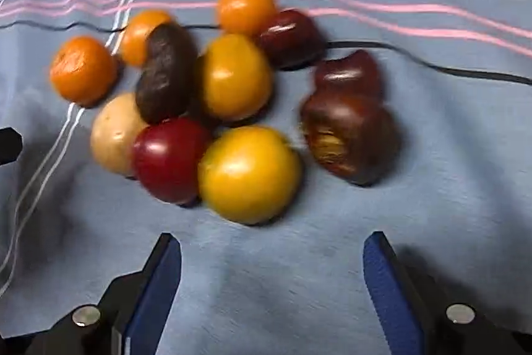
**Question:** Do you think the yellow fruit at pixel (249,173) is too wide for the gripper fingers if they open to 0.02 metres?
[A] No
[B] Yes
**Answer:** B

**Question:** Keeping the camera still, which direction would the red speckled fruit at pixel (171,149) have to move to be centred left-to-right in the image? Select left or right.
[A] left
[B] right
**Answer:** B

